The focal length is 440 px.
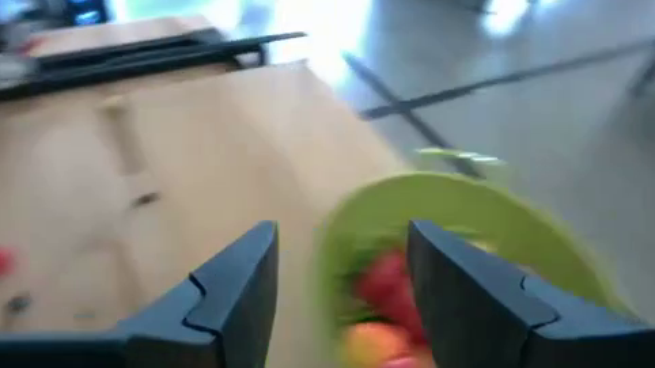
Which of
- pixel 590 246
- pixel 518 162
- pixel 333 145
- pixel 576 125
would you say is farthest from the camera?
pixel 576 125

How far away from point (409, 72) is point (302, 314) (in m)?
2.288

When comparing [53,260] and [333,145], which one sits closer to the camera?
[333,145]

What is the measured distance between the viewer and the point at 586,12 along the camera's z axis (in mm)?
3316

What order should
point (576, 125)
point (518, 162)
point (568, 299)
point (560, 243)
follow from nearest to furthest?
point (568, 299)
point (560, 243)
point (518, 162)
point (576, 125)

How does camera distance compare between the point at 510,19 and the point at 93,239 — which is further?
the point at 510,19

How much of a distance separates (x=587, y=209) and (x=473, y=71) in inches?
40.31

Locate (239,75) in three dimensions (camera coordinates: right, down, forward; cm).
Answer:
(-8.8, -10.9, 43.6)

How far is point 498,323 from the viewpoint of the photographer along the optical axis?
7.1cm

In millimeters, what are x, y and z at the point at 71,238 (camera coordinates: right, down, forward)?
(-265, 56, 447)

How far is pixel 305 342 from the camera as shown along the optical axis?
256mm

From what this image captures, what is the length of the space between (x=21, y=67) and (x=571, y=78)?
274.3 centimetres

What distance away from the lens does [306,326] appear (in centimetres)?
26.3

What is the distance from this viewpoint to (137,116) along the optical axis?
0.374 m

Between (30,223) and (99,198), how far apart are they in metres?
0.071

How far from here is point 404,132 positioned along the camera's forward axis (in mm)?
2026

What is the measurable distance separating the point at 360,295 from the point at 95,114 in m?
0.503

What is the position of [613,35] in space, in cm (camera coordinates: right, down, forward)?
(196.9, -102.2, 307.6)

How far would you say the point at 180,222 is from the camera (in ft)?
0.996

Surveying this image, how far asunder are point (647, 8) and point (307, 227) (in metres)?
4.335

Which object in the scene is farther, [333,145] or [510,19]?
[510,19]

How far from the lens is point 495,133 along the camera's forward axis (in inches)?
83.09

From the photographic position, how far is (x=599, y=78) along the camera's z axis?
262.4 centimetres
